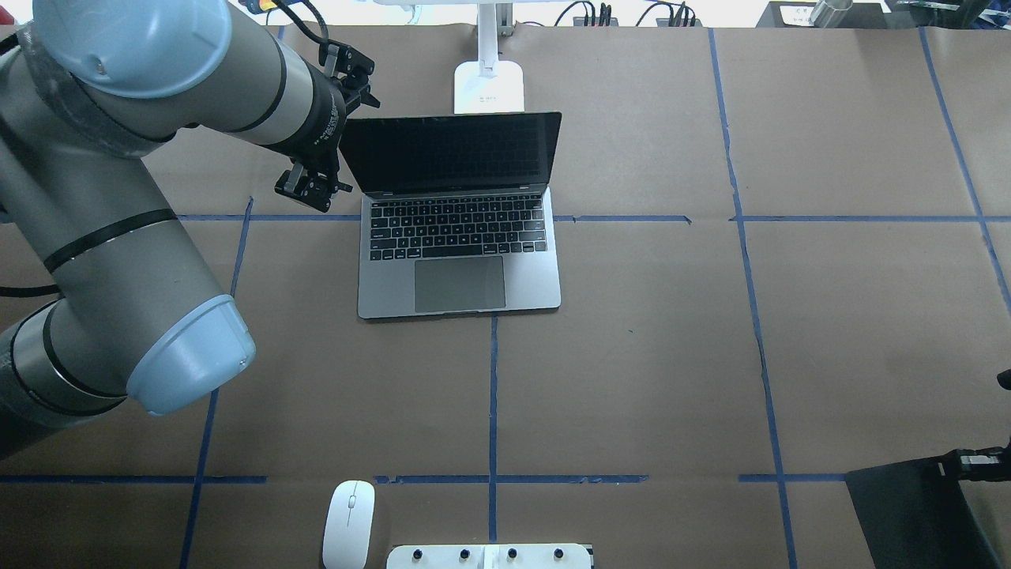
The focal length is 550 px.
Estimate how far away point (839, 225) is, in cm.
89.9
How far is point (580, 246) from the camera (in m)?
0.879
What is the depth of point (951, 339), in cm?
83.1
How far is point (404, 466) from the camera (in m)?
0.761
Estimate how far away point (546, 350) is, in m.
0.821
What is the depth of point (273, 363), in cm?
81.1
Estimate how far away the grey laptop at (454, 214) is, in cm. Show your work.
Actual size ~ 30.3 cm
Endpoints: (359, 217), (548, 211)
Size in pixels = sqrt((548 - 359)**2 + (217 - 211)**2) = 189 px
Distance from the camera = focal length * actual size / size in pixels = 550 * 30.3 / 189 = 88.2 cm
